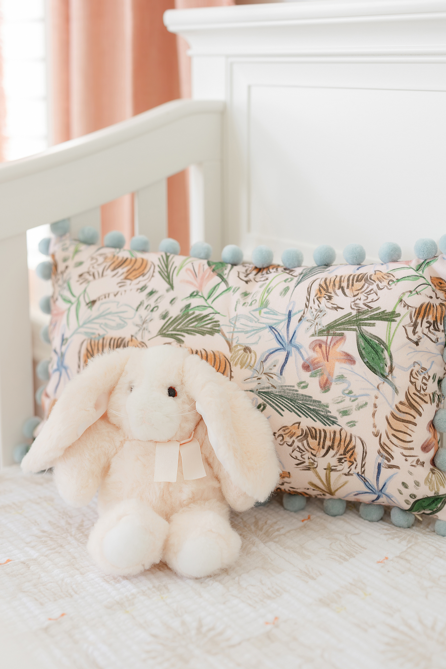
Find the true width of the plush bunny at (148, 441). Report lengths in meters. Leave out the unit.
0.250

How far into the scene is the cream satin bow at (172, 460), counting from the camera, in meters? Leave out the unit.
1.006

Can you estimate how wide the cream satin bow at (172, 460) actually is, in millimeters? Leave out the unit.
50

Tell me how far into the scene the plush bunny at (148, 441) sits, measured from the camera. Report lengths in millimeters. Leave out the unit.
1028

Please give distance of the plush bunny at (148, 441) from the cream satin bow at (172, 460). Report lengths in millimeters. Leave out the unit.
40

